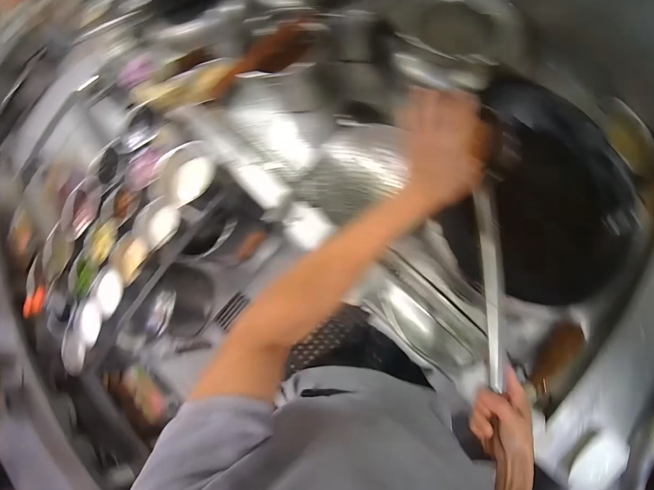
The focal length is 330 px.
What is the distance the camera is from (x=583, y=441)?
1.616ft

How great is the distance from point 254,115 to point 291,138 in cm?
12.6

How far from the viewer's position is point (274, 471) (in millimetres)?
205

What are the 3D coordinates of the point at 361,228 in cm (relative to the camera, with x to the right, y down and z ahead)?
(3.8, -1.8, 36.3)

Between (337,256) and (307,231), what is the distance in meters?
0.370

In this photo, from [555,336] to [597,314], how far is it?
12.1cm

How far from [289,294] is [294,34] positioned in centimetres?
65.7

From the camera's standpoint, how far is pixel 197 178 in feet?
2.363

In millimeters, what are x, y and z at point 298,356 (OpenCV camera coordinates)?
(-132, 518, 1484)

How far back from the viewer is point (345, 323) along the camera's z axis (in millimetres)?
1502

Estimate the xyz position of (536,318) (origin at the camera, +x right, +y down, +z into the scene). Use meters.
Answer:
(0.459, 0.161, 0.613)

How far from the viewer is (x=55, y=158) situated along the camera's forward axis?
203.7cm

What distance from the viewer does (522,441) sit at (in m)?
0.296

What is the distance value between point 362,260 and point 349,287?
0.033 metres

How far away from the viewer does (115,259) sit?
0.763m

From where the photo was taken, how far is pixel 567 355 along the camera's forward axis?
1.917 feet

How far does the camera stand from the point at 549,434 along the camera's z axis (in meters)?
0.533
